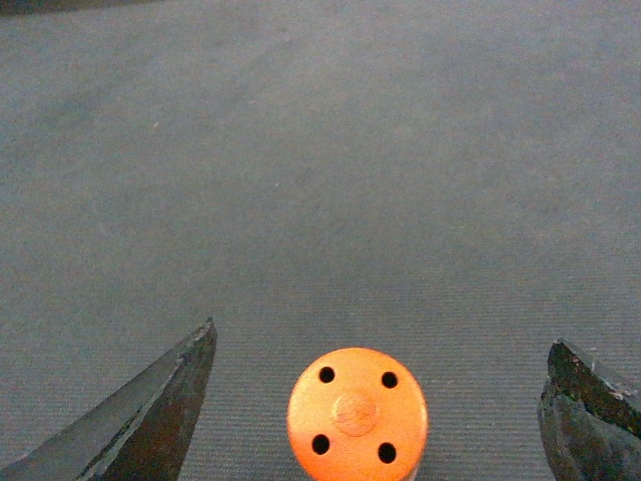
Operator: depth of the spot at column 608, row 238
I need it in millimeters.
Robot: About 266 millimeters.
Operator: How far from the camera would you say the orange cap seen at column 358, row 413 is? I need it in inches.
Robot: About 5.1 inches.
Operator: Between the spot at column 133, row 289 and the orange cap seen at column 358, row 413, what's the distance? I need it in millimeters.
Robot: About 213 millimeters.
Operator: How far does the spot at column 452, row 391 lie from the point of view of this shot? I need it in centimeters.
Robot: About 21.0 centimeters.
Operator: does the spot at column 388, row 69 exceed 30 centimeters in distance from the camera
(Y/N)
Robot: Y.
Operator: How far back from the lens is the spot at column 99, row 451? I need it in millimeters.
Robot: About 62 millimeters.
